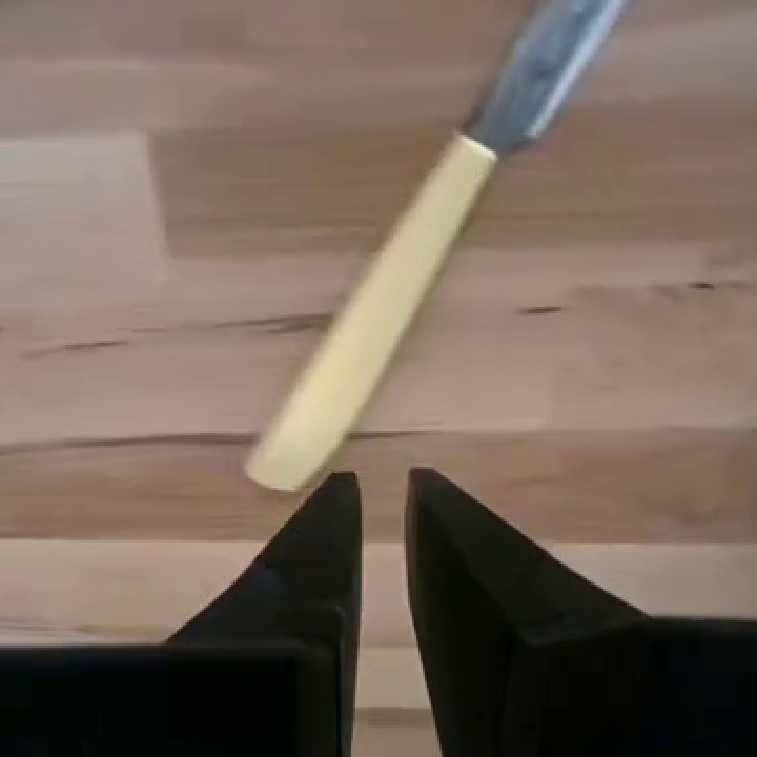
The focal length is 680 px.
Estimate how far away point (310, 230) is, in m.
0.172
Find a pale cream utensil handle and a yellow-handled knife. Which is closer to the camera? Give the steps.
Pale cream utensil handle: pixel (339, 377), depth ≈ 18.4 cm
Yellow-handled knife: pixel (560, 41), depth ≈ 14.5 cm
Compare the depths: 14.5 < 18.4
Closer to the camera: yellow-handled knife
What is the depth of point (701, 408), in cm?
18.8
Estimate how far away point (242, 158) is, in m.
0.164
